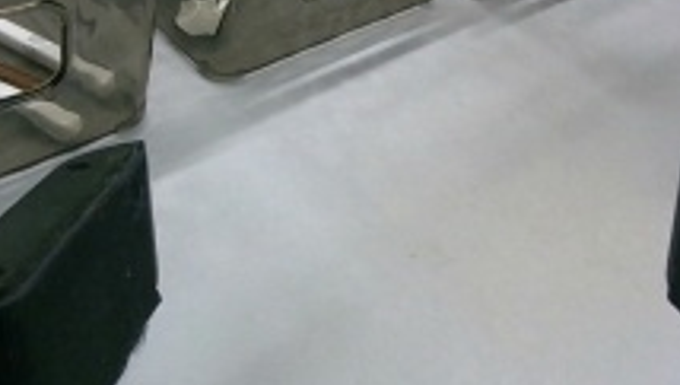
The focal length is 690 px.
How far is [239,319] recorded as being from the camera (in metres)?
0.203

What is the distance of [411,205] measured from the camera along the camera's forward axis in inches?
9.94

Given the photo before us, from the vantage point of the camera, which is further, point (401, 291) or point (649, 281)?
point (649, 281)

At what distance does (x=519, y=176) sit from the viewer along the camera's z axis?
0.919 ft

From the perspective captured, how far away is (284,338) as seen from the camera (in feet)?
0.664

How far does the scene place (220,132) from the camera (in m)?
0.252

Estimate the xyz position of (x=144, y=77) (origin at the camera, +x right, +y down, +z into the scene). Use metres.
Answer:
(-0.065, -0.038, 0.228)

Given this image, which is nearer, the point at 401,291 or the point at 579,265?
the point at 401,291

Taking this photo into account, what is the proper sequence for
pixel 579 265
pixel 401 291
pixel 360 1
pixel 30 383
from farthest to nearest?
pixel 360 1
pixel 579 265
pixel 401 291
pixel 30 383

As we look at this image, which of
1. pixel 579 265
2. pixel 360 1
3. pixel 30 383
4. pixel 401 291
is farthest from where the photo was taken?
pixel 360 1

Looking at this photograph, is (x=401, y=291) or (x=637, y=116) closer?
(x=401, y=291)

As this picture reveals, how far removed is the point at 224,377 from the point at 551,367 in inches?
4.01

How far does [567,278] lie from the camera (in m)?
0.248

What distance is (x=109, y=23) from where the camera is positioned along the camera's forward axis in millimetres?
199

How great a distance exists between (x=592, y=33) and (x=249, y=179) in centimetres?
24.1

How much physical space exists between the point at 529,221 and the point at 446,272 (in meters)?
0.048

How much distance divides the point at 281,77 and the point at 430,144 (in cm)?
6.7

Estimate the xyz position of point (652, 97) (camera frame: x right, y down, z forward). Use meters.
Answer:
(0.163, -0.050, 0.351)

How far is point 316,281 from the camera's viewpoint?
8.61 inches

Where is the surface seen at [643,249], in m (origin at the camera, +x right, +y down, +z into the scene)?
(0.119, 0.022, 0.269)

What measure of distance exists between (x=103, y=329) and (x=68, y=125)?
15.1 centimetres

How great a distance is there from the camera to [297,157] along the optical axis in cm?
25.3

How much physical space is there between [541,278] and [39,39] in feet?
0.649
